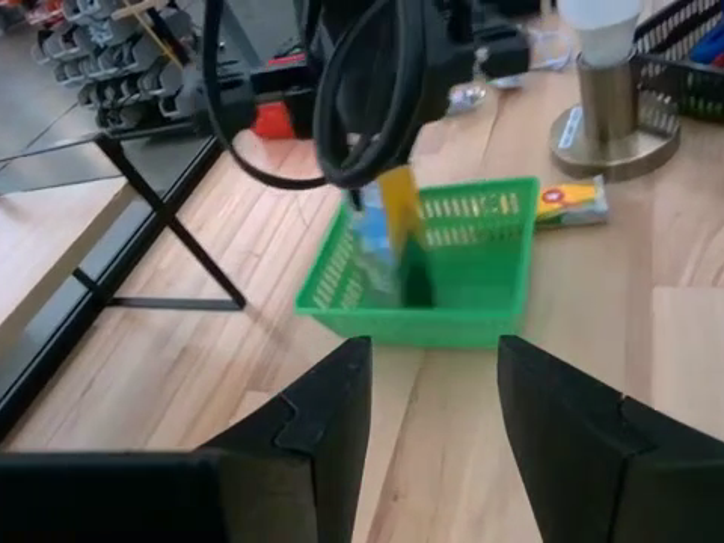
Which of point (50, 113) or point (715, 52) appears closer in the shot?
point (715, 52)

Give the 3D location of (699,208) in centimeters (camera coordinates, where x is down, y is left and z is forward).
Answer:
(-4.2, -22.7, 31.3)

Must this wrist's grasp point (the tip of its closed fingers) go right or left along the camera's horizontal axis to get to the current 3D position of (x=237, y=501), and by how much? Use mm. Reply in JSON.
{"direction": "left", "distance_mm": 27}

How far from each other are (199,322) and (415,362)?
0.747ft

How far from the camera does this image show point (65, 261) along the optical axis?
318mm

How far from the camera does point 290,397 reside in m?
0.076

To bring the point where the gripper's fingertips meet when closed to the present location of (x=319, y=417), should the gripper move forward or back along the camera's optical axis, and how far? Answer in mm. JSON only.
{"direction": "back", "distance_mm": 40}

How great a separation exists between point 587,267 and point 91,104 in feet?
12.193

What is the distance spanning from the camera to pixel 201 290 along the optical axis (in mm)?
493

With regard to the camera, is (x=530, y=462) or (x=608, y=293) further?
(x=608, y=293)

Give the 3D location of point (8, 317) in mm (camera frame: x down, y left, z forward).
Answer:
(26, 202, 290)

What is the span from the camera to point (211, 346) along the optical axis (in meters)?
0.430

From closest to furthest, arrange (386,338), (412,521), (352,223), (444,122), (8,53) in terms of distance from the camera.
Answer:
(412,521), (352,223), (386,338), (444,122), (8,53)

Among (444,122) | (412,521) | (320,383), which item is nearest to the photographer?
(320,383)

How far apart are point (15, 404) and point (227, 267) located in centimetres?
23.1

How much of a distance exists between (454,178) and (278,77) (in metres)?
0.231

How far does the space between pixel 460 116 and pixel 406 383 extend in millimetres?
309

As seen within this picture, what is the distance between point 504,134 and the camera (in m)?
0.456

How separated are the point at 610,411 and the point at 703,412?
0.224 meters

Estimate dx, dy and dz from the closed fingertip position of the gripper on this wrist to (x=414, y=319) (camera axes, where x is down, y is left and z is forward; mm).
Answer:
(8, -14, 181)

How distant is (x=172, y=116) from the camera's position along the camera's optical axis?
3.066 m

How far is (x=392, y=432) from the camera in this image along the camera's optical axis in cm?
30.2

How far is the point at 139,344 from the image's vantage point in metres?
0.477

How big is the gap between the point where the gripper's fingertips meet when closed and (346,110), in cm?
14.2

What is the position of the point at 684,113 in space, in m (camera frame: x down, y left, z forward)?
(-0.126, -0.256, 0.371)

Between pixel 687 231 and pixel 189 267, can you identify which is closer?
pixel 687 231

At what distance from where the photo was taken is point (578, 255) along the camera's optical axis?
0.330 m
